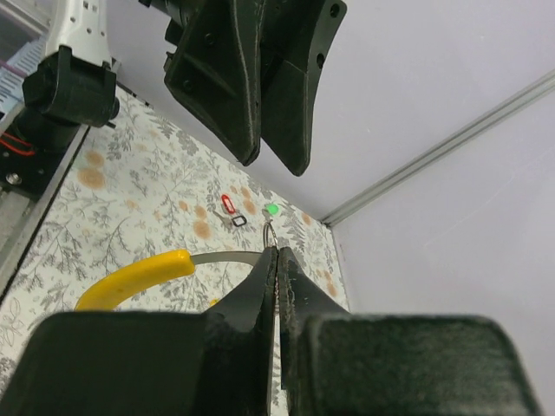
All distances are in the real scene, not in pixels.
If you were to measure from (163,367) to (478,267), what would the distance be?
84.1cm

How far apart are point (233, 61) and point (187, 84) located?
0.123ft

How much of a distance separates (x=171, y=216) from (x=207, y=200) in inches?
4.36

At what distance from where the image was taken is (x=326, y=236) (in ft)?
3.340

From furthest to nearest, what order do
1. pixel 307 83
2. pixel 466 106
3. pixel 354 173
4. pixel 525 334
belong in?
pixel 354 173 > pixel 466 106 > pixel 525 334 > pixel 307 83

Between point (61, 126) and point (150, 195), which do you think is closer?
point (61, 126)

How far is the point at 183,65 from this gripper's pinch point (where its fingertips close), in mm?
131

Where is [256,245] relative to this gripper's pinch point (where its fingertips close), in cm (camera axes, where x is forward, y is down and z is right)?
(57.7, 5.4, -5.1)

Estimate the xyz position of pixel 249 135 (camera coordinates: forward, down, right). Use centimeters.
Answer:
(17.4, -3.9, -1.6)

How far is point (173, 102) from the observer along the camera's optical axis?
2.509 feet

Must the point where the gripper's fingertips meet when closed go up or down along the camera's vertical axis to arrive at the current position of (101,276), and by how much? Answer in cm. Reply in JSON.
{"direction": "down", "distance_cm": 6.6}

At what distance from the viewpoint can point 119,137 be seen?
590 mm

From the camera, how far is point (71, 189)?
0.469m

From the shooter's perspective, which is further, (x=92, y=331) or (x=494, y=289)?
(x=494, y=289)

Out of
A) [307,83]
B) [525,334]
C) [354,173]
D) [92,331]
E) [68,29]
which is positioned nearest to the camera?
[92,331]

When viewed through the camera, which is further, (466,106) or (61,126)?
(466,106)

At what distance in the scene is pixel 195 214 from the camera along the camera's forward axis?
2.082 feet

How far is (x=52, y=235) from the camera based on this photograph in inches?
16.43

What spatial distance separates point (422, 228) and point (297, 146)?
2.515ft

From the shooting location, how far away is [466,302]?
0.723 m

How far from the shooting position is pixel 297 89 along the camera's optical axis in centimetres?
21.0

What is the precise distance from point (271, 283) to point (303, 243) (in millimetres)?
786

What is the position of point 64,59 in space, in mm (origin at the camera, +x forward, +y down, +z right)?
(374, -170, -241)

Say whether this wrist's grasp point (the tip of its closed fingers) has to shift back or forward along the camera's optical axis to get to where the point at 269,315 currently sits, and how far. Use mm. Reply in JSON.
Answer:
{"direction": "back", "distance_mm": 73}

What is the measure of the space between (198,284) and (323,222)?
2.074 ft

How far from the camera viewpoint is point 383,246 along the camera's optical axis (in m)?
0.937

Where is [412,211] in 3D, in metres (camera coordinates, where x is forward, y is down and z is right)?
(0.920, -0.002, 0.358)
